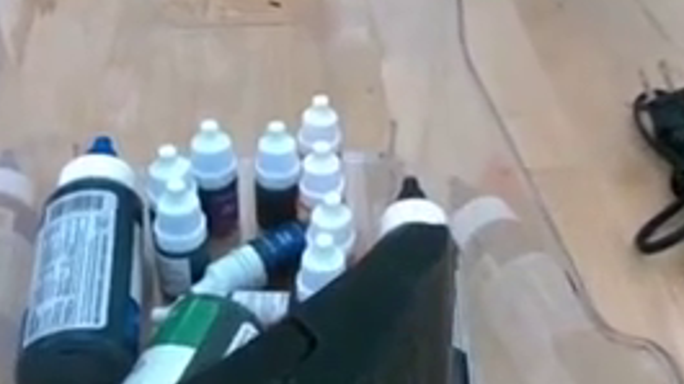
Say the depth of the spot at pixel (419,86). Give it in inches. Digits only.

17.2

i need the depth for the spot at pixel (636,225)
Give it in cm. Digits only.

36.2

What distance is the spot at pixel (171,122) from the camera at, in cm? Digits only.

40.9

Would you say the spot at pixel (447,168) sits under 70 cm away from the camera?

Yep

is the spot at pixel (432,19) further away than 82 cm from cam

Nope

